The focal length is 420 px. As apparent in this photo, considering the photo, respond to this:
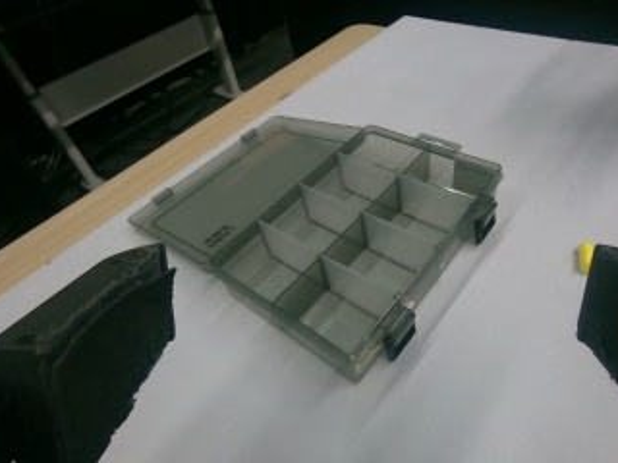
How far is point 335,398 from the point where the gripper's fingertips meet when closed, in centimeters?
17.7

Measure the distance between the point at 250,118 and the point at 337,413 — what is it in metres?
0.40

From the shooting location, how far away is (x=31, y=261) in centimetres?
41.8

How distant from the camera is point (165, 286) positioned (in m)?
0.08

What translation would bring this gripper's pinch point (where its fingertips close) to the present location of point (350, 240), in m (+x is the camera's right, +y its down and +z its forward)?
(0.014, -0.001, 0.198)

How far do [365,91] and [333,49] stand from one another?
179mm

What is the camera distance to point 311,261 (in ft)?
0.94

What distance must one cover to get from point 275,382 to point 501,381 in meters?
0.14

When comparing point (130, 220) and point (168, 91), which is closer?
point (130, 220)

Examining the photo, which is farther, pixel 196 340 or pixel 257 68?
pixel 257 68

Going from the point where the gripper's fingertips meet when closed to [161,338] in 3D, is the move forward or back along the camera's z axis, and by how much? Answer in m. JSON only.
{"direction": "back", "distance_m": 0.029}

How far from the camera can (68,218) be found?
0.46 meters

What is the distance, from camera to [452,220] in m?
0.32

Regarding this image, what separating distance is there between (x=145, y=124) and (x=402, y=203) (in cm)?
191.9

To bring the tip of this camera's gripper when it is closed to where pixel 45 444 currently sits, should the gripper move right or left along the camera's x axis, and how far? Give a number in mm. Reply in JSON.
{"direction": "left", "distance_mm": 53}

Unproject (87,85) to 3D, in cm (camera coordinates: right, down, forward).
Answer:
(-80.0, -53.0, 157.4)

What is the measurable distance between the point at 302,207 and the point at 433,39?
0.38m

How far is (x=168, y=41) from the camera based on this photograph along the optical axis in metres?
1.73

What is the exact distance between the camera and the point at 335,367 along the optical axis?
269 millimetres

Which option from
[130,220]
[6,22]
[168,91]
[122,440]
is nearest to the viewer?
[122,440]

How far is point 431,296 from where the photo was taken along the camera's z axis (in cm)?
29.8

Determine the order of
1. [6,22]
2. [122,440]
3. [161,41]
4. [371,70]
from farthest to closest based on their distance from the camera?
[161,41] > [6,22] > [371,70] > [122,440]

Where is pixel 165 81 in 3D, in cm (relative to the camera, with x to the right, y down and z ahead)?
(-71.6, -75.0, 214.7)

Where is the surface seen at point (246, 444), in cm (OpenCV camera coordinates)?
(-3.7, 12.8, 25.3)

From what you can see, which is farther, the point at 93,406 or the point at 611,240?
the point at 611,240

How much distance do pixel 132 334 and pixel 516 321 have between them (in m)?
0.27

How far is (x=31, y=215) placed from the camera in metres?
1.40
